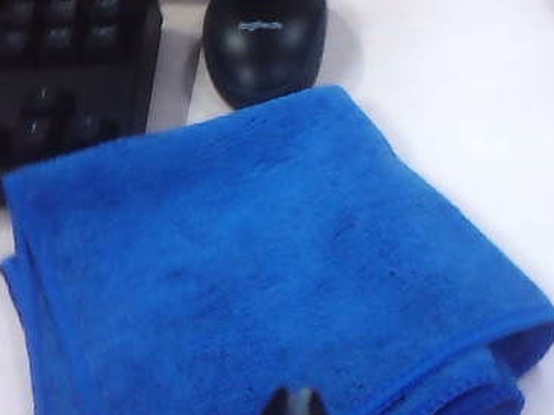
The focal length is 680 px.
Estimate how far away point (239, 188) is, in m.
0.264
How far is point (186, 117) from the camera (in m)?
0.322
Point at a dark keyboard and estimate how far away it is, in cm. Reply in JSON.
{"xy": [5, 76], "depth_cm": 29.7}
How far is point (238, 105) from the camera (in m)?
0.316
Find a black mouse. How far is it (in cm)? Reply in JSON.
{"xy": [262, 38], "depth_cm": 31.6}
